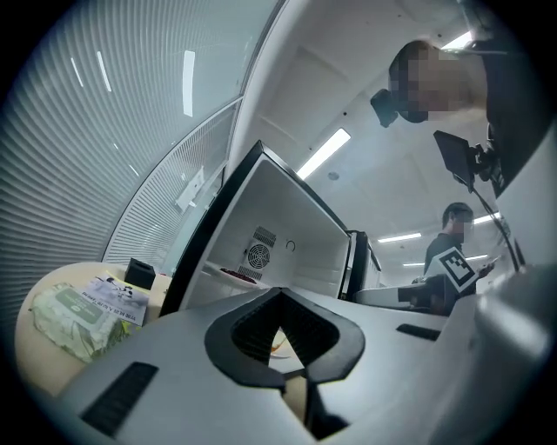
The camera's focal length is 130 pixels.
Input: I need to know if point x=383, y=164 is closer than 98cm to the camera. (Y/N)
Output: N
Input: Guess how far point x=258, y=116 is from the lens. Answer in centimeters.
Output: Approximately 192.6cm
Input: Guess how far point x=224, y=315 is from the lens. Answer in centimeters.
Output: Approximately 6.4cm
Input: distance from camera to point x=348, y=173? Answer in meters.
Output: Approximately 2.671m
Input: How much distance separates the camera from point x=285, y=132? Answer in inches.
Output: Approximately 94.8in
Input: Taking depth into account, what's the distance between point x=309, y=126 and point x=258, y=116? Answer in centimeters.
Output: Approximately 98.4cm
